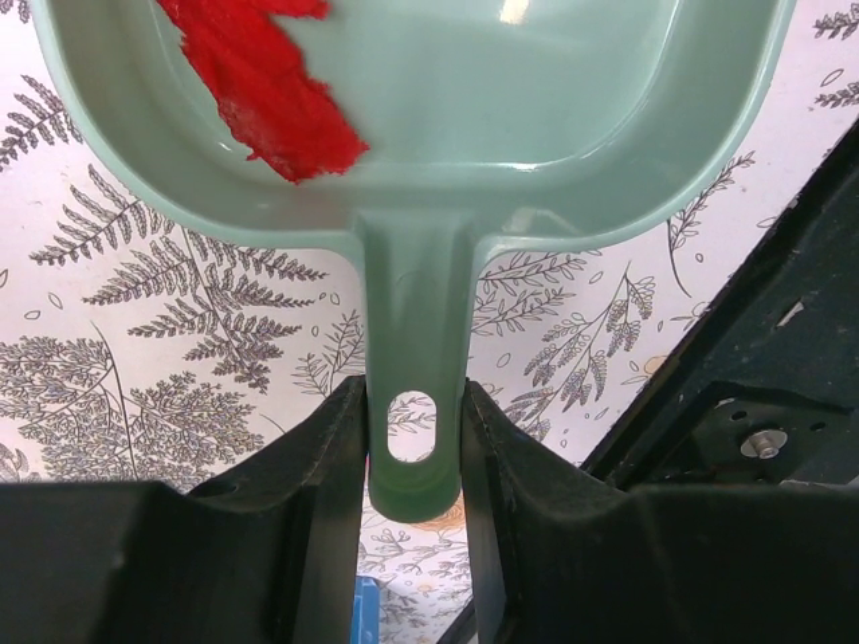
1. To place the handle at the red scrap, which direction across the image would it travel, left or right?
left
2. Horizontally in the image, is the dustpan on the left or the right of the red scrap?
right
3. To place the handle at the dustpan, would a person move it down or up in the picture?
up
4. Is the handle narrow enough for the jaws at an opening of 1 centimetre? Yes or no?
No.
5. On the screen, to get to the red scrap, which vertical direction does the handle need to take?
up
